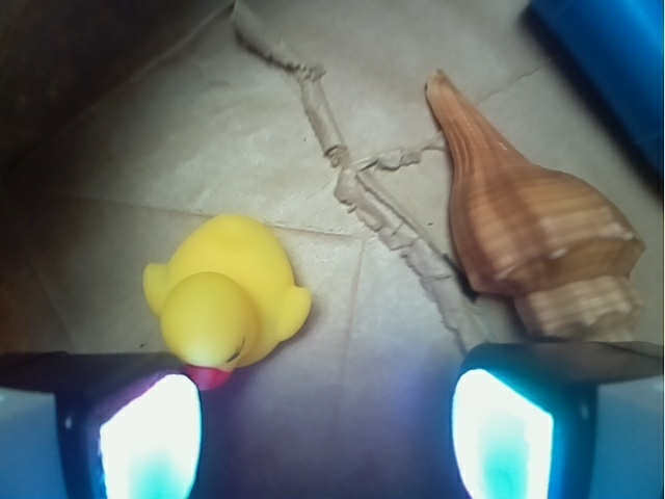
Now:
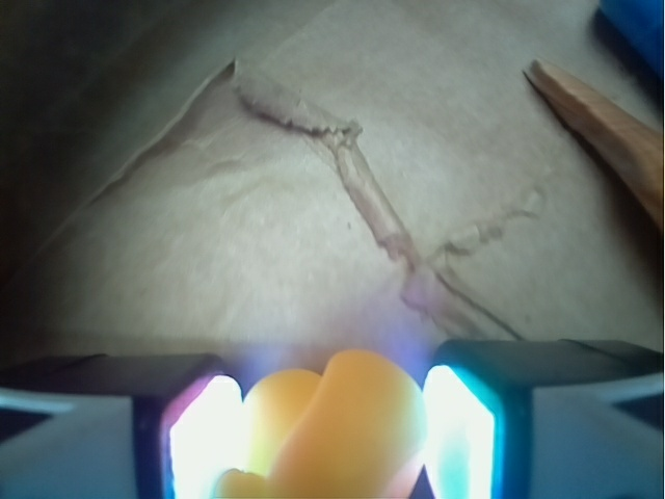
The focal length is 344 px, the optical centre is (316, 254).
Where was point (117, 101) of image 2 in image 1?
[142, 25]
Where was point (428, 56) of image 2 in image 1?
[385, 26]
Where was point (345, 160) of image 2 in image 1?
[308, 89]
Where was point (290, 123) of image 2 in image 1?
[270, 57]
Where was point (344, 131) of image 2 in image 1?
[311, 69]
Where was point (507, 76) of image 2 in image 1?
[443, 48]
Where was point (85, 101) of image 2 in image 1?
[118, 20]
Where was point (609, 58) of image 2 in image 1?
[529, 45]
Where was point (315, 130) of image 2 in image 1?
[289, 65]
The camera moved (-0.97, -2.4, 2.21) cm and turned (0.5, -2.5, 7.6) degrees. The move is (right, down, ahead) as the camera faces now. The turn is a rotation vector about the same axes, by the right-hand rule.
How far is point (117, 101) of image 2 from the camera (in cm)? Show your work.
Same point in image 1: (142, 25)
Lens distortion: too large to triangulate
Depth by eye ≈ 7.3 cm
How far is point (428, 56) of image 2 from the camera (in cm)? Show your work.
Same point in image 1: (385, 26)
Lens distortion: too large to triangulate
Depth by eye ≈ 7.5 cm
